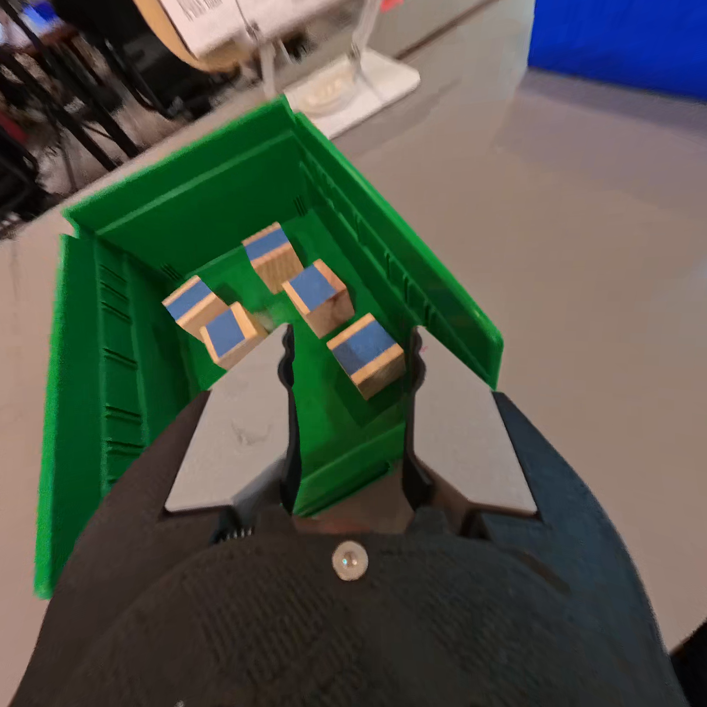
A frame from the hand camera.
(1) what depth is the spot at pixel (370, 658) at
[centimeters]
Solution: 4.0 cm.
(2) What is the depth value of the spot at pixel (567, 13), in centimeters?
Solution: 30.0 cm.
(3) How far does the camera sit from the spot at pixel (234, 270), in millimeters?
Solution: 317 mm.
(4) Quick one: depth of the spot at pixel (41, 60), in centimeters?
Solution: 221.0 cm.
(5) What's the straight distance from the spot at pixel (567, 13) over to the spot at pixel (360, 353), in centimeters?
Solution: 41.6 cm.
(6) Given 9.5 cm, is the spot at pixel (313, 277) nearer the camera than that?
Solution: No.
